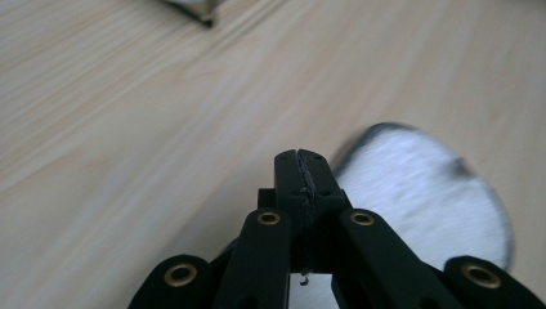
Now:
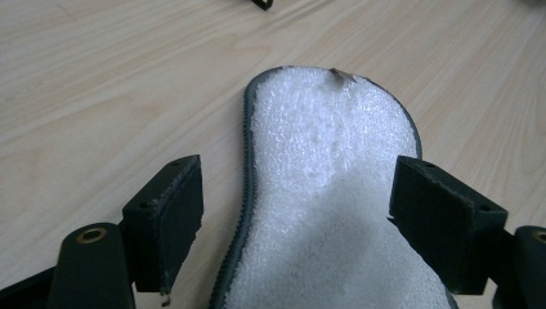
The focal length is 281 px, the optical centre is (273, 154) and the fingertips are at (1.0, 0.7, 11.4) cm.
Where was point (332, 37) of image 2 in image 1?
[284, 48]
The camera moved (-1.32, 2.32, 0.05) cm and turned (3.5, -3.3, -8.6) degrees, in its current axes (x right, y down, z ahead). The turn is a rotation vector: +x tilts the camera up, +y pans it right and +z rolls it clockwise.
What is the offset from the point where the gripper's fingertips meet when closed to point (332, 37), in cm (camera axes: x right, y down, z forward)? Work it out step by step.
In image 1: (284, 48)
Lens distortion: small
Without the rotation = (284, 48) rotated by (-3.5, 3.3, 8.6) degrees = (314, 71)
Parallax in y = 71 − 37 = 34 px
Pixels from centre = 71 − 154 = -83 px
Depth = (focal length × move down − pixels from centre × move ahead) / parallax = (281 × 2.32 − (-83) × 0.05) / 34 = (651.92 − (-4.15)) / 34 = 656.07 / 34 = 19.3 cm
Right of the camera = (x − centre x) × depth / focal length = (332 − 273) × 19.3 / 281 = 4.1 cm
Down from the camera = (y − centre y) × depth / focal length = (37 − 154) × 19.3 / 281 = -8.0 cm
Offset = (right, down, depth) − fingertips = (4.1, -8.0, 19.3) − (1.0, 0.7, 11.4) = (3.1, -8.7, 7.9) cm
Between the fingers? no
